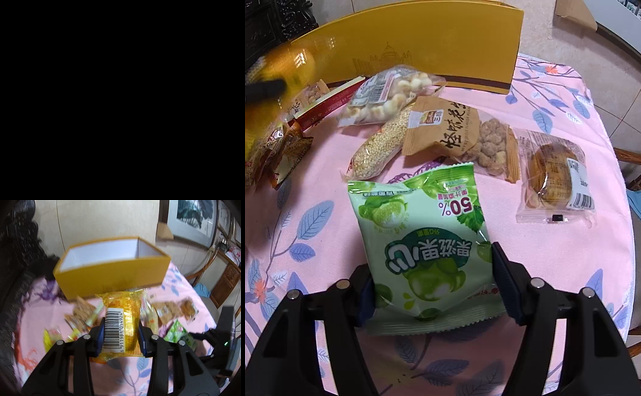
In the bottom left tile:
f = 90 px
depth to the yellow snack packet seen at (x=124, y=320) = 10 centimetres
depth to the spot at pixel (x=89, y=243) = 34 centimetres
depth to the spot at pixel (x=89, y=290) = 24 centimetres
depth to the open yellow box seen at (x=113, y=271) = 22 centimetres
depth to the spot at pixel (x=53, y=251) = 33 centimetres
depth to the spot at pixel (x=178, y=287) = 31 centimetres
